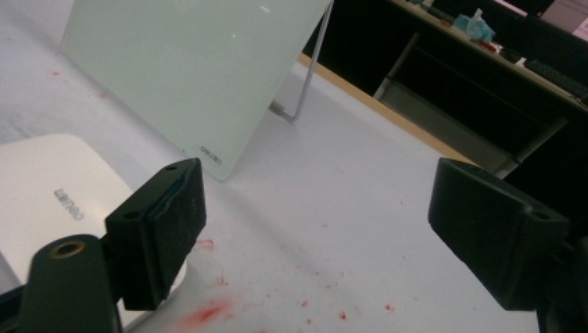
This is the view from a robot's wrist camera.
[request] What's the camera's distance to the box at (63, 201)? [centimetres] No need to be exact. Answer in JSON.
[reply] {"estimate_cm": 16}
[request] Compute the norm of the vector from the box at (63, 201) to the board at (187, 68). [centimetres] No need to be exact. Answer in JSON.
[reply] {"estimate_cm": 13}
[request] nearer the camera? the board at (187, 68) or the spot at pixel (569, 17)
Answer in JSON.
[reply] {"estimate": "board at (187, 68)"}
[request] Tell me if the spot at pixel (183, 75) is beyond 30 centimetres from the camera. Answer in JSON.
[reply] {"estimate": false}
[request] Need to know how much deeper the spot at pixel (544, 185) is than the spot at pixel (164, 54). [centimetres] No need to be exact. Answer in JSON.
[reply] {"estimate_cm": 114}
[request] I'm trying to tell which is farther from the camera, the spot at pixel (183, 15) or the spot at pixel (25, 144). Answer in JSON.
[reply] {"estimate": "spot at pixel (183, 15)"}
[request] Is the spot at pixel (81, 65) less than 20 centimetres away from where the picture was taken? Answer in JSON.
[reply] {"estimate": false}
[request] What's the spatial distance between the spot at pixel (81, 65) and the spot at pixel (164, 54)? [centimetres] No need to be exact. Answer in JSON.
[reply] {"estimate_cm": 10}
